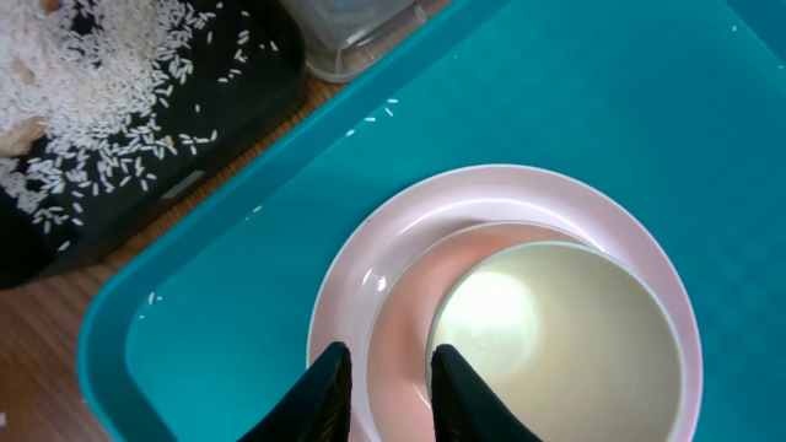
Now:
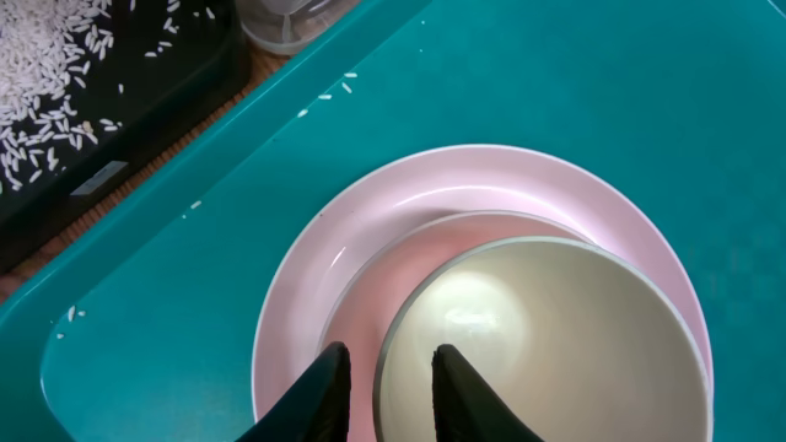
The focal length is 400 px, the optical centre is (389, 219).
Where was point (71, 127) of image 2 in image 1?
[156, 140]
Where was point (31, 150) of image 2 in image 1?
[122, 159]
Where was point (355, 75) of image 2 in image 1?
[396, 101]
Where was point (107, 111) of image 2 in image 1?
[185, 127]
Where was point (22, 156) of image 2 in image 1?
[115, 164]
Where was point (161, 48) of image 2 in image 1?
[232, 75]
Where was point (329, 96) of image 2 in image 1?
[373, 118]
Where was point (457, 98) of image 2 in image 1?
[482, 123]
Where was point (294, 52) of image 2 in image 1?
[344, 81]
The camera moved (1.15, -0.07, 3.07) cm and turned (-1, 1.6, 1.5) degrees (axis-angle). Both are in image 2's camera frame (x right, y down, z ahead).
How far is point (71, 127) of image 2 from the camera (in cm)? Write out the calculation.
Match in image 1: (156, 140)
Lens distortion: small
With the camera's turn undone = (156, 140) rotated by (1, -1.6, -1.5) degrees = (138, 138)
Disparity in x = 138 - 71 = 67 px
Pixels from centre = 138 - 389 = -251 px
Depth = (focal length × move right - pixels from centre × move ahead) / disparity = (400 × 1.15 - (-251) × 3.07) / 67 = (460 - (-770.57)) / 67 = 1230.57 / 67 = 18.4 cm
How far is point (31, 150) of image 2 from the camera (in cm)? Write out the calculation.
Match in image 1: (122, 159)
Lens distortion: small
With the camera's turn undone = (122, 159) rotated by (1, -1.6, -1.5) degrees = (103, 158)
Disparity in x = 103 - 31 = 72 px
Pixels from centre = 103 - 389 = -286 px
Depth = (focal length × move right - pixels from centre × move ahead) / disparity = (400 × 1.15 - (-286) × 3.07) / 72 = (460 - (-878.02)) / 72 = 1338.02 / 72 = 18.6 cm
